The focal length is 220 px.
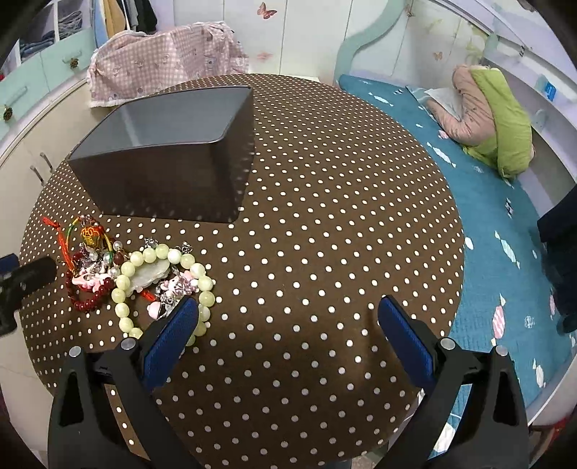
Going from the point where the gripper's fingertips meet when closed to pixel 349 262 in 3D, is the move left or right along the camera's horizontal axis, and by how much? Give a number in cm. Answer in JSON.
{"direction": "right", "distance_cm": 4.1}

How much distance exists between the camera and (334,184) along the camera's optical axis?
0.19 m

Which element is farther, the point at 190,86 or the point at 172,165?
the point at 190,86

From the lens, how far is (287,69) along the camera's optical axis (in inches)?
48.54

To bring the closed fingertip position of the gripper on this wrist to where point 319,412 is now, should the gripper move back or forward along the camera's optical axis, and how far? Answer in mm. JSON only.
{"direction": "back", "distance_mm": 36}

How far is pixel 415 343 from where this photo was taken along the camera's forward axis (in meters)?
0.07

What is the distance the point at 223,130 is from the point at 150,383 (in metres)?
0.12

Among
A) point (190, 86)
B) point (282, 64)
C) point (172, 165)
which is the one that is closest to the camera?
point (172, 165)

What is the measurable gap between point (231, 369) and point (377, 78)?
69.31 inches

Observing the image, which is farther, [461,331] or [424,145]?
[424,145]

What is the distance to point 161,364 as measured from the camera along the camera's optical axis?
0.209ft

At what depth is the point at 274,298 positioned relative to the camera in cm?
13.1

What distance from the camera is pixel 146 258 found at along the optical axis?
0.399ft

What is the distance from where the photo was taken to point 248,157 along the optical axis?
0.18 metres

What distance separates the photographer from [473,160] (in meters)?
0.81

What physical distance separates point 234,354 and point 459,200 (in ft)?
2.80

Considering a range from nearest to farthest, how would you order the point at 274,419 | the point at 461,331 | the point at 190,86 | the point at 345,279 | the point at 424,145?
1. the point at 274,419
2. the point at 345,279
3. the point at 190,86
4. the point at 461,331
5. the point at 424,145

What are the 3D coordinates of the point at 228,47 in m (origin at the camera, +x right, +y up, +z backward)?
(-0.328, 1.032, -0.870)

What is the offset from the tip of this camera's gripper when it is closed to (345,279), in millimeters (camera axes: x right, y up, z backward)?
(36, 8, -11)

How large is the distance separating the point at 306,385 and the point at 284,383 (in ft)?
0.04

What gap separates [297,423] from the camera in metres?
0.09

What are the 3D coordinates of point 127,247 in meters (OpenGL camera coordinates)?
(-0.126, -0.010, -0.142)

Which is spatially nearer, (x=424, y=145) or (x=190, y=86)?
(x=190, y=86)

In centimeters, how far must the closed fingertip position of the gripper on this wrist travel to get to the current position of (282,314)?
1.1

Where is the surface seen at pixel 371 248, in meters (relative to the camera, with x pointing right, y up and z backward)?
(0.061, -0.009, -0.155)

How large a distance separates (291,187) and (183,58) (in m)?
0.92

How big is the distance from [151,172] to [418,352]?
171 millimetres
